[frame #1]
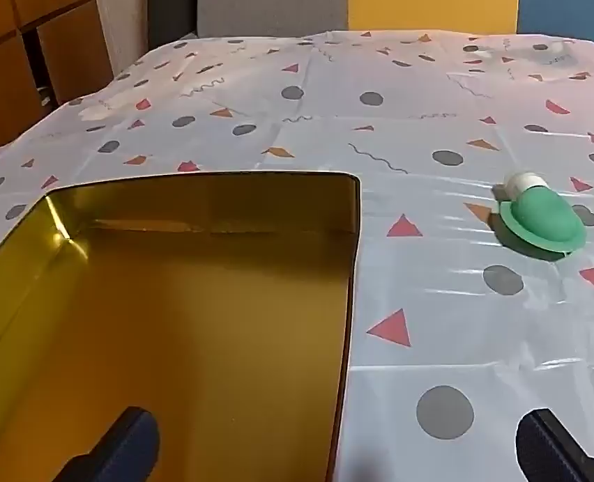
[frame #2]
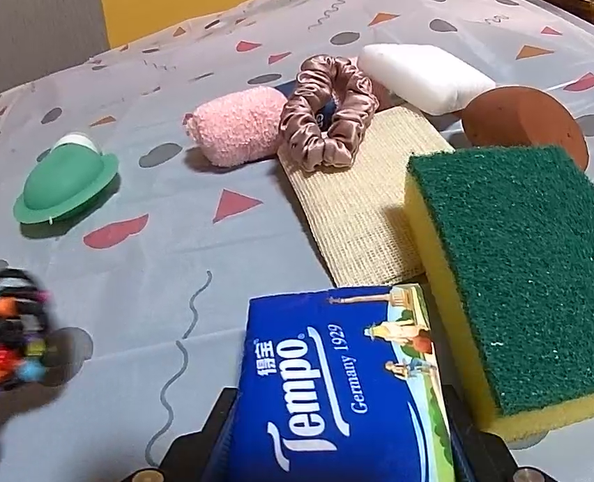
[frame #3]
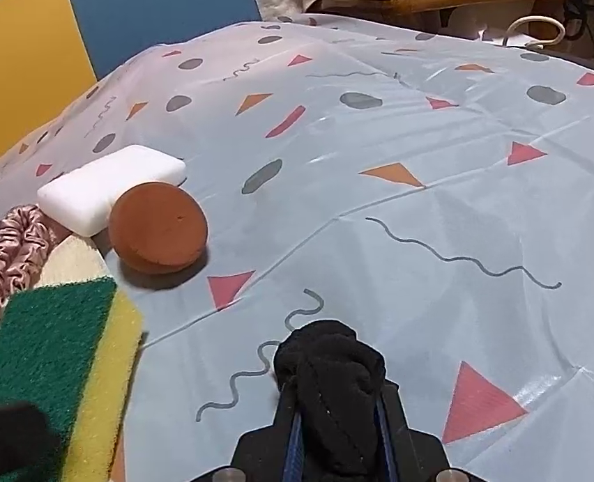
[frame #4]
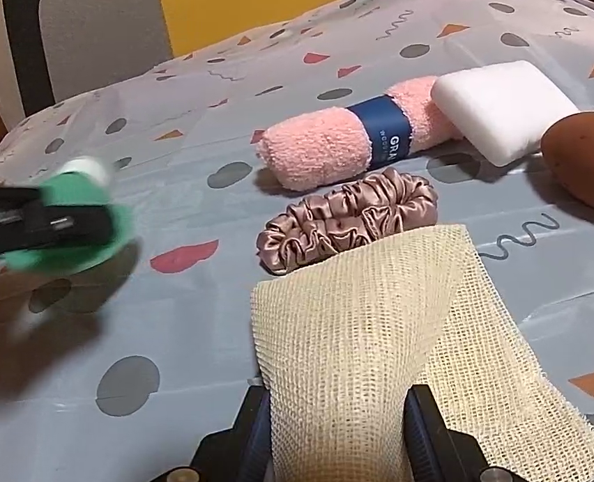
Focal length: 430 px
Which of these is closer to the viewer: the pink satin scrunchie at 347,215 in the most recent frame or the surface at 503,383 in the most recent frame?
The surface at 503,383 in the most recent frame.
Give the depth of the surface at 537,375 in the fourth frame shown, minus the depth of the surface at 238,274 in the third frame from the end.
-7.1 cm.
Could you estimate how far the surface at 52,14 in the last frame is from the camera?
Around 87.0 cm.
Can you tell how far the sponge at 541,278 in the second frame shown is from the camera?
Around 10.6 cm.
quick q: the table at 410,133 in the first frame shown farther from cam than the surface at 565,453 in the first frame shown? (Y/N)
Y.
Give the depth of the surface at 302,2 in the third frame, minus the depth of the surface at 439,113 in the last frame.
79.6 cm.
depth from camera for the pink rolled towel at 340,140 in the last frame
Around 22.0 cm.
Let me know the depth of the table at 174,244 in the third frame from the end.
Around 19.7 cm.
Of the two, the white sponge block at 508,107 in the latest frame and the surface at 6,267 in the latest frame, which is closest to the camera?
The white sponge block at 508,107 in the latest frame.
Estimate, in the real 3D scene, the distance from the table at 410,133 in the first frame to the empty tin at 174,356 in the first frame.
Around 33.9 cm.
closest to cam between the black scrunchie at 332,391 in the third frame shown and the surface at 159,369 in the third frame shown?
The black scrunchie at 332,391 in the third frame shown.
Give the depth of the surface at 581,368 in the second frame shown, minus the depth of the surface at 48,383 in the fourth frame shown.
-8.2 cm.
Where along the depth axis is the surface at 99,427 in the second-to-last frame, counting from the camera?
Around 13.3 cm.
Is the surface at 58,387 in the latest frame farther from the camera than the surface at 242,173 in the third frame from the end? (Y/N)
N.
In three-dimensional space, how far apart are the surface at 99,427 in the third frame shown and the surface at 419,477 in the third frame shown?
Around 11.5 cm.
